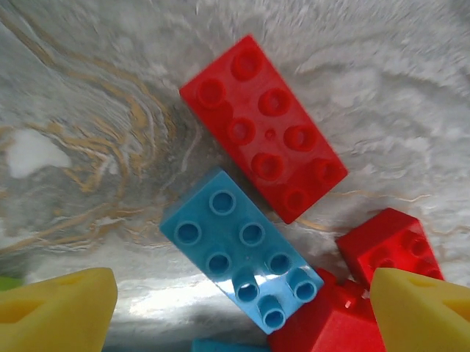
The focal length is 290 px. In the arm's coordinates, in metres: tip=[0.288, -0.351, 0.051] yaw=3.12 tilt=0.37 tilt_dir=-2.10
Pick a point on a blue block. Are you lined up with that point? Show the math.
Blue block: at (214, 225)
Going straight down, the gripper lands at: (235, 264)
Gap right in the picture ≈ -0.007 m
Gap up in the picture ≈ 0.016 m
Picture right, in the arm's axes = (cos(yaw), sin(yaw)) = (cos(3.12), sin(3.12)) = (-1.000, 0.022)
Picture up, in the arm's axes = (-sin(yaw), cos(yaw)) = (-0.022, -1.000)
Move = gap right × picture right + gap up × picture up = -0.007 × (-1.000, 0.022) + 0.016 × (-0.022, -1.000) = (0.007, -0.016) m
Target = tip + move = (0.288, -0.351) + (0.007, -0.016) = (0.295, -0.367) m
Length of the move = √(0.007² + (-0.016)²) = 0.017 m
Lined up (within 0.02 m)? 0.017 < 0.02, so yes
